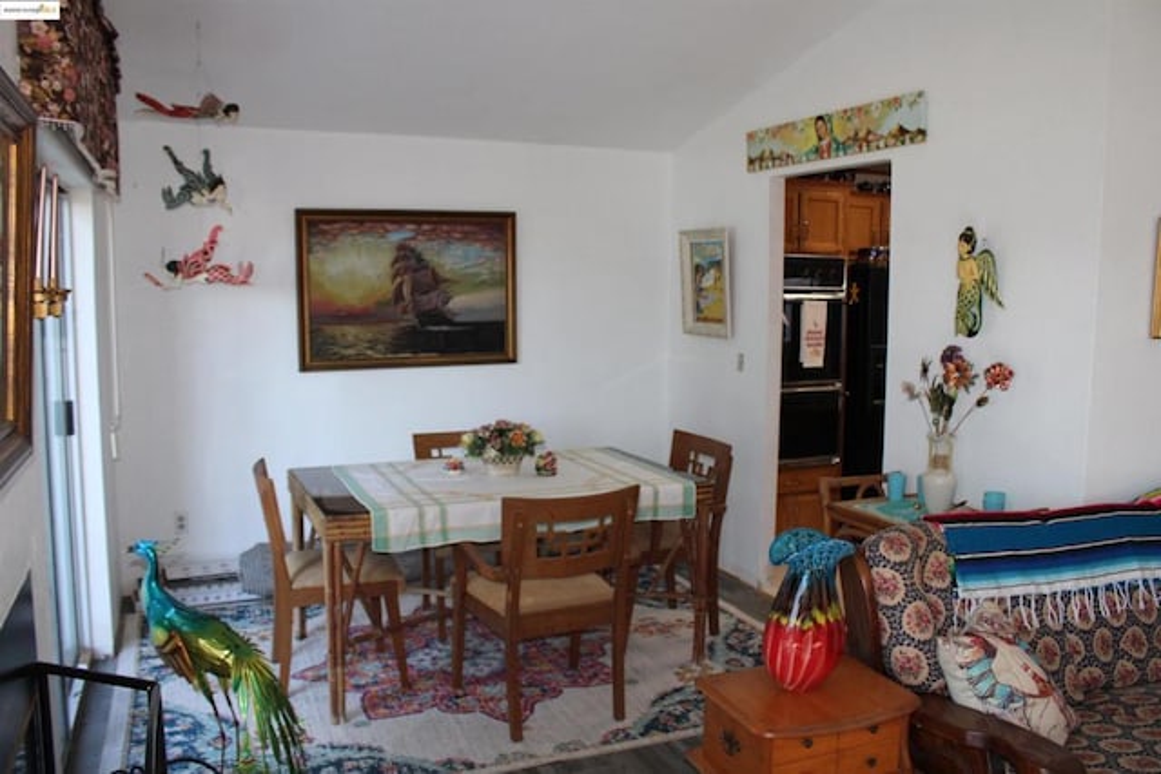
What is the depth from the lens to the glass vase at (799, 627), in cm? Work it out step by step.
Edges: (804, 574), (804, 691)
Physical size across the view ≈ 28.3 cm
Size in pixels = 691 - 574 = 117 px
Focal length ≈ 980 px
Depth = focal length * physical size / size in pixels = 980 * 28.3 / 117 = 237.0 cm
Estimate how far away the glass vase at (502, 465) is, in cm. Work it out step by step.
Edges: (482, 464), (524, 461)
Physical size across the view ≈ 17.0 cm
Size in pixels = sqrt((524 - 482)^2 + (464 - 461)^2) = 42 px
Depth = focal length * physical size / size in pixels = 980 * 17.0 / 42 = 396.7 cm
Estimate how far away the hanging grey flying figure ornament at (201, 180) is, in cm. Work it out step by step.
Edges: (160, 191), (228, 191)
Physical size across the view ≈ 29.7 cm
Size in pixels = 228 - 160 = 68 px
Depth = focal length * physical size / size in pixels = 980 * 29.7 / 68 = 428.0 cm
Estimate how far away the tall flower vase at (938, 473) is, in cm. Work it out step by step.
Edges: (938, 434), (938, 513)
Physical size across the view ≈ 30.4 cm
Size in pixels = 513 - 434 = 79 px
Depth = focal length * physical size / size in pixels = 980 * 30.4 / 79 = 377.1 cm
